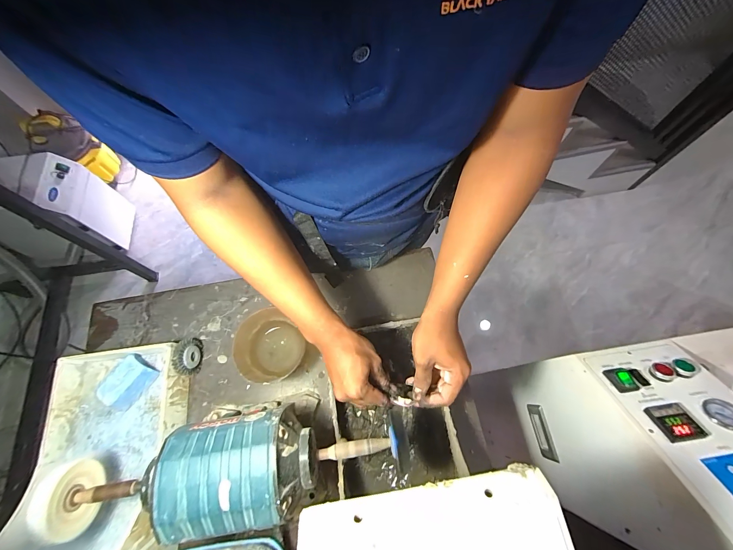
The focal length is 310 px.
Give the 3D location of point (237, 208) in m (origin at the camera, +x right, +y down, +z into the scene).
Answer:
(-0.156, -0.080, 0.373)

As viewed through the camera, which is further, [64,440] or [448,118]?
[64,440]

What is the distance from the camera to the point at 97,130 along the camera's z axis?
0.27 meters

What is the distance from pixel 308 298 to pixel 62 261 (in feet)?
4.85

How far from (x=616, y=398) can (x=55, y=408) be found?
2.883ft

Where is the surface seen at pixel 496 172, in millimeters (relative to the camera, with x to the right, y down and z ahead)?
(157, -124, 370)

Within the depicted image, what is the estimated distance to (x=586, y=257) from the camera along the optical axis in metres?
1.42

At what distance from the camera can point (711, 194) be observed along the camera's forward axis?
4.841 ft

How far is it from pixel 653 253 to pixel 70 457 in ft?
6.75

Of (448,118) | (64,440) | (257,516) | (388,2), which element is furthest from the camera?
(64,440)

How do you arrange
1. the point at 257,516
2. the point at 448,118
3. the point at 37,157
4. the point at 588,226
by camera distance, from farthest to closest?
the point at 588,226 > the point at 37,157 > the point at 257,516 > the point at 448,118

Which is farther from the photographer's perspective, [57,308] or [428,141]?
[57,308]

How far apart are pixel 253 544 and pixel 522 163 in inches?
24.93

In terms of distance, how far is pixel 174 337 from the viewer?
0.59 m

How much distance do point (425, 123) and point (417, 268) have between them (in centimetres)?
38.4

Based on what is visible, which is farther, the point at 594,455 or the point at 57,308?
the point at 57,308

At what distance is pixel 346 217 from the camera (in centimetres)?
36.7

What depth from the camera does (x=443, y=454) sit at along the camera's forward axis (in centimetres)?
50.4

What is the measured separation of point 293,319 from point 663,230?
1848 mm

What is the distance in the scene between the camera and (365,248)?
51.5 centimetres

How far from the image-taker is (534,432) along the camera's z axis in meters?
0.69

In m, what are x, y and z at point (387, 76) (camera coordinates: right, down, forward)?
(0.016, -0.153, 0.238)

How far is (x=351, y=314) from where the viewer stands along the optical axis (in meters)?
0.62
